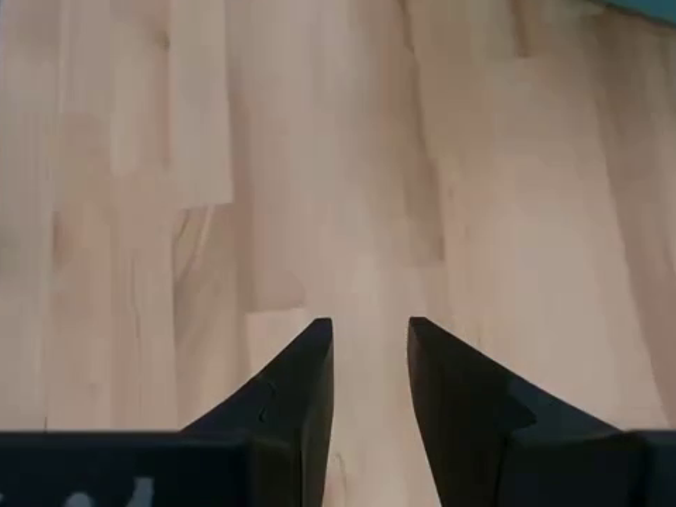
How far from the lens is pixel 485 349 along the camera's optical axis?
0.945ft

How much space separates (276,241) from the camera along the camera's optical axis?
31.4cm

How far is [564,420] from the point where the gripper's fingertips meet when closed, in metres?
0.053

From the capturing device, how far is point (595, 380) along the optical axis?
0.915 ft

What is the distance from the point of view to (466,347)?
0.090m

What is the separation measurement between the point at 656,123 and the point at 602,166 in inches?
1.89

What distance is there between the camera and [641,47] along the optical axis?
12.38 inches

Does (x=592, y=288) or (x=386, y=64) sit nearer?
(x=592, y=288)

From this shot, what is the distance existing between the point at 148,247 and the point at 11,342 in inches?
4.71

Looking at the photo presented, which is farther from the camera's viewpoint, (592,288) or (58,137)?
(58,137)

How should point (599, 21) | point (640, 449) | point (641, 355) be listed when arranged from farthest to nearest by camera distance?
point (599, 21) → point (641, 355) → point (640, 449)

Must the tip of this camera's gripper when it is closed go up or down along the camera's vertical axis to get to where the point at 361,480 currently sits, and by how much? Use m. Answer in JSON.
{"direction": "down", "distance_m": 0.121}

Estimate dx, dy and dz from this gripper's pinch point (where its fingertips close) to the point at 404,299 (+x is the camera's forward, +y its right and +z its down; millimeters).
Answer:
(189, 34, 11)

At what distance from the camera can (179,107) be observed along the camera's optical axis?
0.343 m

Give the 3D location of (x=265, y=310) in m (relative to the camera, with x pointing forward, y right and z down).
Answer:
(0.306, -0.049, 0.038)

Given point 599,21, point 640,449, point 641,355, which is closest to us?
point 640,449

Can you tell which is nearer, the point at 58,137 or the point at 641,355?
the point at 641,355

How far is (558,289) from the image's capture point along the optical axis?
0.291 meters

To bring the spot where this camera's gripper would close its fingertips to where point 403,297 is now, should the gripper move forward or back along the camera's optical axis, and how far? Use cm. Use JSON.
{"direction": "forward", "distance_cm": 19.0}

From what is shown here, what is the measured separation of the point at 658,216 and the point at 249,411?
32.3 centimetres

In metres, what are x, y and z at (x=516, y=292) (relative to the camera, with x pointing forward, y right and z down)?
(0.293, 0.114, 0.025)

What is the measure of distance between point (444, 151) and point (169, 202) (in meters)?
0.198

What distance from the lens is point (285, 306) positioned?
305mm

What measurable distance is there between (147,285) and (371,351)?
0.531ft

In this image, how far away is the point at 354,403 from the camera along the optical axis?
0.288 meters

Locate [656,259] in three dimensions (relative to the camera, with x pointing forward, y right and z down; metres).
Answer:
(0.289, 0.203, 0.004)

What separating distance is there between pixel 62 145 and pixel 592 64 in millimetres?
393
